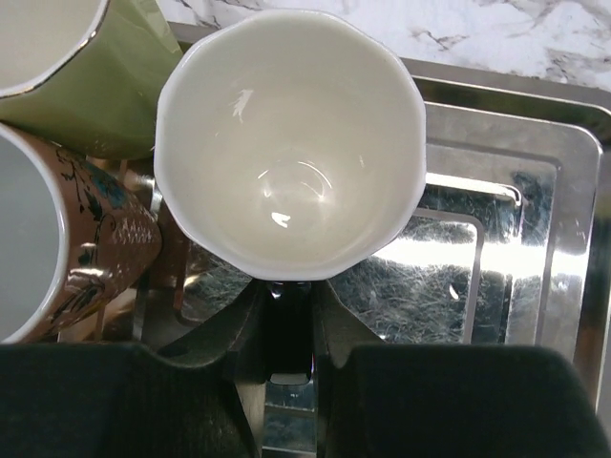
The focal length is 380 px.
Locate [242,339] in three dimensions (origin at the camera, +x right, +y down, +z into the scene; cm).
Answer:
(-1.5, 2.3, 8.3)

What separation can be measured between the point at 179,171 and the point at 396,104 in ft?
0.23

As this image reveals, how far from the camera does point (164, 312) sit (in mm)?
221

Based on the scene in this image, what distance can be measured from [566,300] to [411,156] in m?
0.18

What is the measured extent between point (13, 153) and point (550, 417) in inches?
5.82

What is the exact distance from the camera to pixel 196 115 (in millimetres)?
119

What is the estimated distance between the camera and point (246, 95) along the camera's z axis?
12.9cm

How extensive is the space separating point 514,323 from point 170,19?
0.915 ft

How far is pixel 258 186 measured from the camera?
151 millimetres

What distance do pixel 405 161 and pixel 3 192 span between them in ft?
0.43

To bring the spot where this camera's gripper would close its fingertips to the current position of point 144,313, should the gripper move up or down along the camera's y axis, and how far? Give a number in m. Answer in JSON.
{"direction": "down", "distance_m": 0.028}

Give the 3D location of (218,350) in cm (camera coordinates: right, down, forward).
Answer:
(-1.8, 2.3, 7.5)

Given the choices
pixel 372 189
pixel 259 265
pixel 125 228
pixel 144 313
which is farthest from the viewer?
pixel 144 313

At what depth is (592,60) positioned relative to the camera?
9.09 inches

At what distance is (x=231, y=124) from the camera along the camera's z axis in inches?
5.17

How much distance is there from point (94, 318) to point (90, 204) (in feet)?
0.38

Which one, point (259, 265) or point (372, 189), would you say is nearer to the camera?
point (259, 265)

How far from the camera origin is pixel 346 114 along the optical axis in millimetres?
133

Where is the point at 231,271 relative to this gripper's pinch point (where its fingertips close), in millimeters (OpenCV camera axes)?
(-39, 4, 74)

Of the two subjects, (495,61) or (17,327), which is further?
(495,61)

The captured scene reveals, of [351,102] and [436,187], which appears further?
[436,187]

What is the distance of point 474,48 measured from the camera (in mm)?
229

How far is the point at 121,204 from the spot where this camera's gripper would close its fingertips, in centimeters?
8.0

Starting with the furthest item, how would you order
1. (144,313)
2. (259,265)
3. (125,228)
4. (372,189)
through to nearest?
(144,313) > (125,228) > (372,189) > (259,265)

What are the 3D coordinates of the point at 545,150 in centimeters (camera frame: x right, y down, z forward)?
(14.6, -5.1, 22.8)

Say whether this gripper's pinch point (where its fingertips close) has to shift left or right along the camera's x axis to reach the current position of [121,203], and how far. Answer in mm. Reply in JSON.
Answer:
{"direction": "left", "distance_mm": 73}

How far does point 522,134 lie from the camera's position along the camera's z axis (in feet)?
0.75
